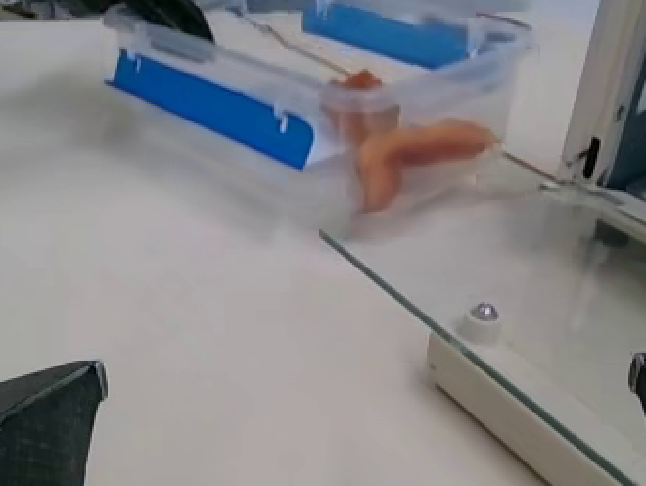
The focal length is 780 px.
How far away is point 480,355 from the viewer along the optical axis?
0.25 meters

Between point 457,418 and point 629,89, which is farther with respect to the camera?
point 629,89

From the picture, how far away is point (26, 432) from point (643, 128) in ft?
1.12

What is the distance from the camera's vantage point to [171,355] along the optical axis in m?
0.27

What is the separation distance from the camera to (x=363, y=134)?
369mm

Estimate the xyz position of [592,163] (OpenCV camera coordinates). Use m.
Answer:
(0.122, -0.036, 0.352)

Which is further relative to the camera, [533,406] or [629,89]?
[629,89]

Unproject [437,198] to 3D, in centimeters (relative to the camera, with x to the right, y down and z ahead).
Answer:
(6.1, -2.3, 41.6)

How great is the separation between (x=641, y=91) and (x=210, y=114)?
0.671 ft

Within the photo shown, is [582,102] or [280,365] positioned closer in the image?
[280,365]

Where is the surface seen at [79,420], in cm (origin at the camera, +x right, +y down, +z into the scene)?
(-2.9, 2.1, 9.1)

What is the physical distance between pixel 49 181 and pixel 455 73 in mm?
212

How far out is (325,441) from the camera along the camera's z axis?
23.4 cm

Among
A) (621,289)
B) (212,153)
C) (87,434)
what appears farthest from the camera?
(212,153)

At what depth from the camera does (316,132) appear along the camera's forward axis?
1.226 ft

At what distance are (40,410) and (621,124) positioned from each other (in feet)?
1.07

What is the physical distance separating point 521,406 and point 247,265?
14.4 centimetres

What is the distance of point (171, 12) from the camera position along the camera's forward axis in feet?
1.38

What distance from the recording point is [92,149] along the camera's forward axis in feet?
1.45

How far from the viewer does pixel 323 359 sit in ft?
0.90

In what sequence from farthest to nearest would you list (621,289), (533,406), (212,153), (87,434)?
(212,153) > (621,289) > (533,406) > (87,434)

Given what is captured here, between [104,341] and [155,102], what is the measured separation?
0.18m

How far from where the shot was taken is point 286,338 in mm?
285
